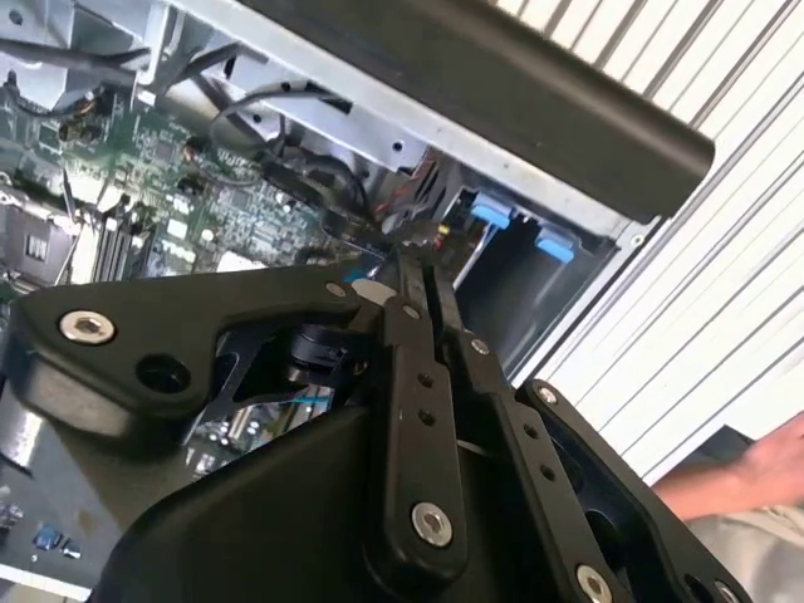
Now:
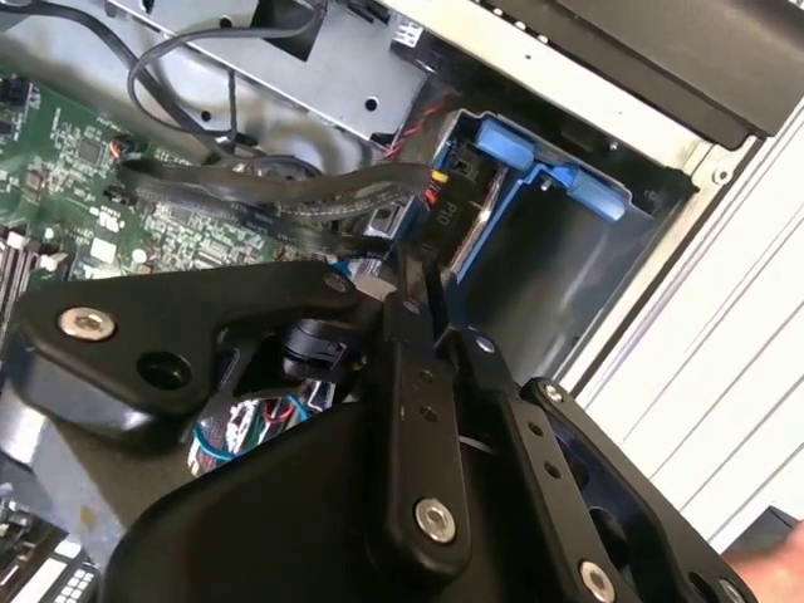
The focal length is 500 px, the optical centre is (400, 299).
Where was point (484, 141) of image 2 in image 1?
[476, 210]
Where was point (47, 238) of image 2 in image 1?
[133, 220]
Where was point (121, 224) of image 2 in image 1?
[191, 208]
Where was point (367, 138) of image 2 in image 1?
[395, 170]
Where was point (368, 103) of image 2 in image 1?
[396, 145]
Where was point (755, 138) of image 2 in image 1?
[660, 217]
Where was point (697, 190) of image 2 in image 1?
[620, 249]
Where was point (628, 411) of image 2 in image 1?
[603, 358]
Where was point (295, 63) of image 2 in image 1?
[340, 116]
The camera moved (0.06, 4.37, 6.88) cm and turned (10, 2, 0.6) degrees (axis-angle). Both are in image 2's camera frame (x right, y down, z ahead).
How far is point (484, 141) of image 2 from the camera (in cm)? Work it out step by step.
Match in image 1: (476, 210)
Lens distortion: small
Corrected for the turn = (476, 210) rotated by (-10, -2, -0.6) degrees = (457, 298)
Shift in y = 298 - 141 = 157 px
Pixels from centre = 298 - 299 = -1 px
Depth = (focal length * move down - pixels from centre * move ahead) / shift = (500 * 4.37 - (-1) * 6.88) / 157 = (2185 - (-6.88)) / 157 = 2191.88 / 157 = 14.0 cm
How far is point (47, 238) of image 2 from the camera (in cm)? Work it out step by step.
Match in image 1: (133, 220)
Lens distortion: small
Corrected for the turn = (133, 220) rotated by (-10, -2, -0.6) degrees = (113, 310)
Shift in y = 310 - 238 = 72 px
Pixels from centre = 310 - 299 = 11 px
Depth = (focal length * move down - pixels from centre * move ahead) / shift = (500 * 4.37 - 11 * 6.88) / 72 = (2185 - 75.68) / 72 = 2109.32 / 72 = 29.3 cm
